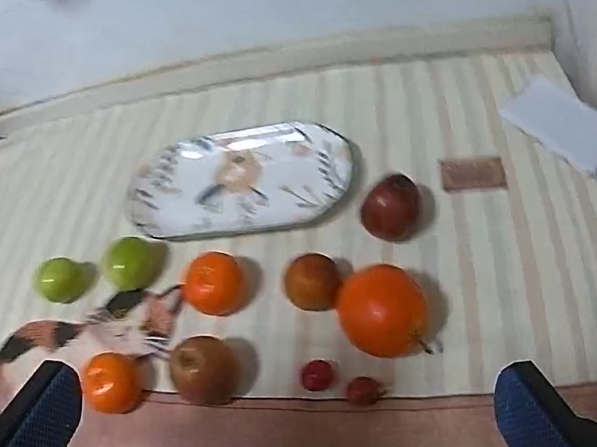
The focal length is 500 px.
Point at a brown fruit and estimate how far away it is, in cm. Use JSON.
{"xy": [311, 280], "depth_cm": 45.4}
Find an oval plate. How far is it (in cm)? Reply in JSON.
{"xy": [279, 175], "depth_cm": 60.1}
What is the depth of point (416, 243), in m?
0.505
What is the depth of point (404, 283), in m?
0.414
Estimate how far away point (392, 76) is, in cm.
67.6
